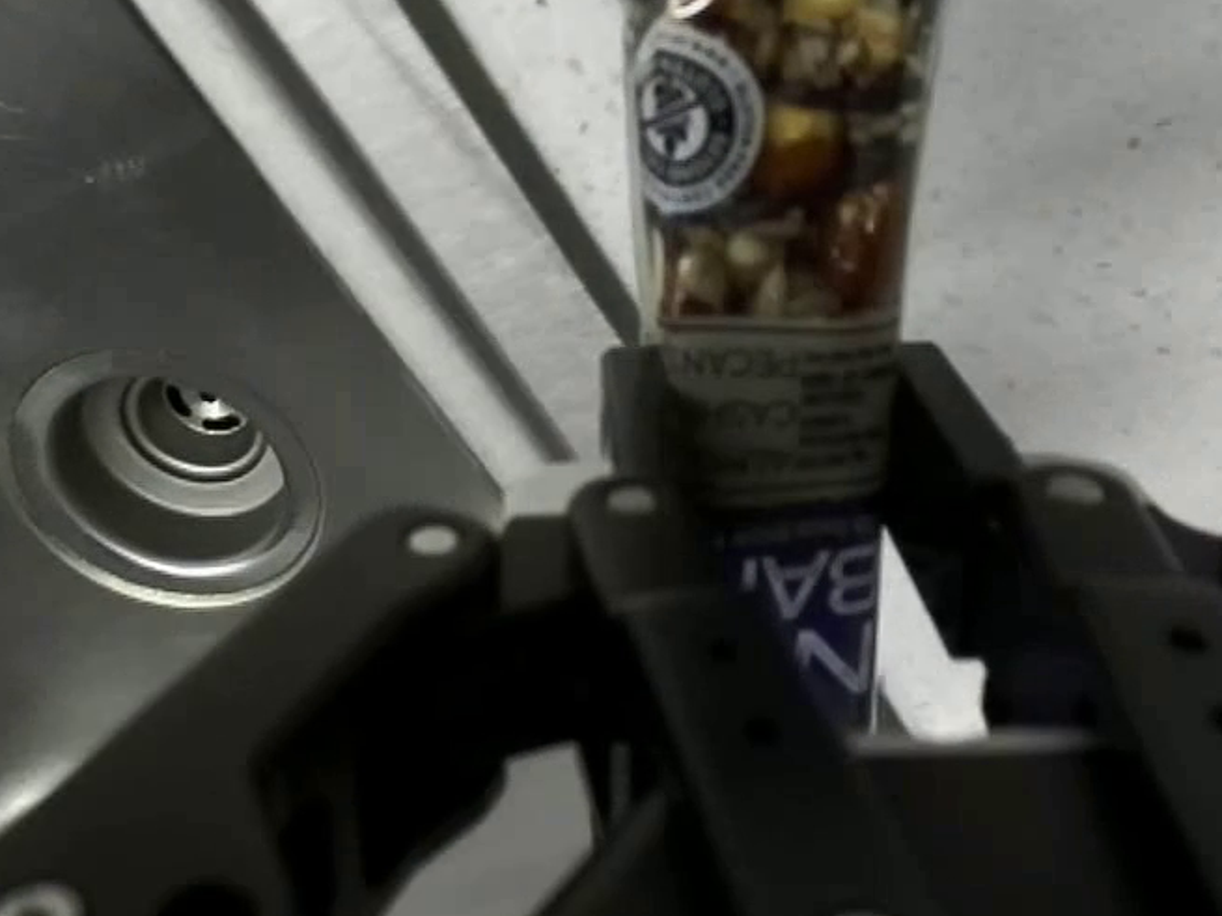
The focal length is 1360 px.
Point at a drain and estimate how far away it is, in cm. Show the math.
Location: (163, 476)
Opposite edges: (3, 444), (315, 525)
Size in pixels = √((315 - 3)² + (525 - 444)²) = 322 px
Real size ≈ 11.5 cm
Distance from the camera = focal length · real size / size in pixels = 1360 · 11.5 / 322 = 48.6 cm
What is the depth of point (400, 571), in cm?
11.6
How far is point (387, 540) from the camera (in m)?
0.122
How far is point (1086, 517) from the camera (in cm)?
12.0
